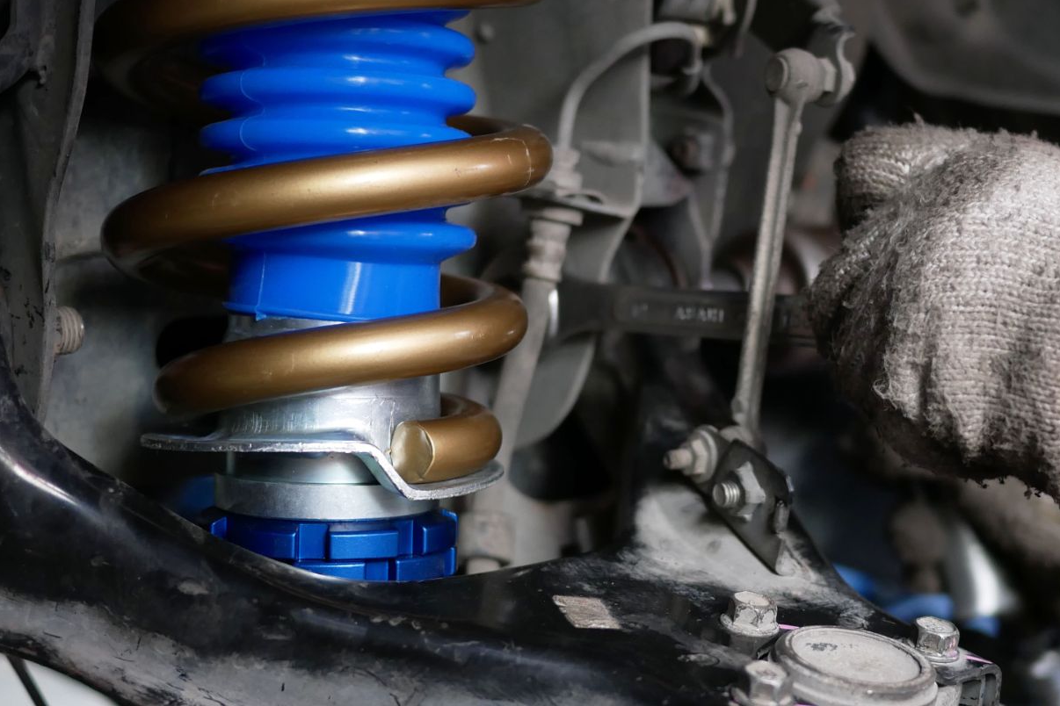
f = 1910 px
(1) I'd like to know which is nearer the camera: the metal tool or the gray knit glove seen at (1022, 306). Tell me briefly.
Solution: That would be the gray knit glove.
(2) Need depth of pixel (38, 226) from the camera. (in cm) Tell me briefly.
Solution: 57.9cm from the camera.
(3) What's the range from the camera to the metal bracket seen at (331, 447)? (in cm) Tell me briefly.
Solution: I'd say 58.3cm.
